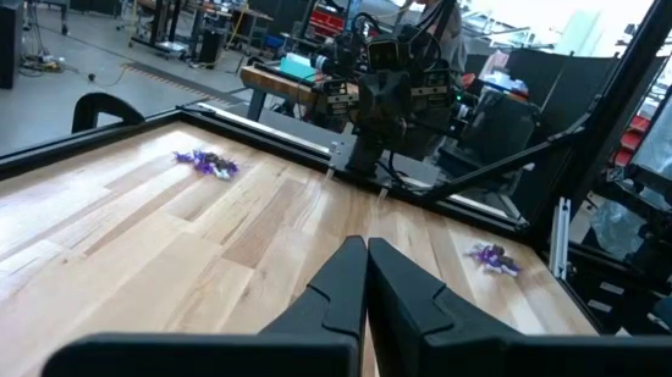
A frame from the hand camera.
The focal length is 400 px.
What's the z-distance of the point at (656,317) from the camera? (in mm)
768 millimetres
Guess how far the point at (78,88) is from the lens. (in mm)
3351 millimetres
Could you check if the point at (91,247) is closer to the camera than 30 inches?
yes
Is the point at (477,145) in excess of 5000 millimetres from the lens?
no
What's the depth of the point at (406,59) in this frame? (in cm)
59.7 centimetres
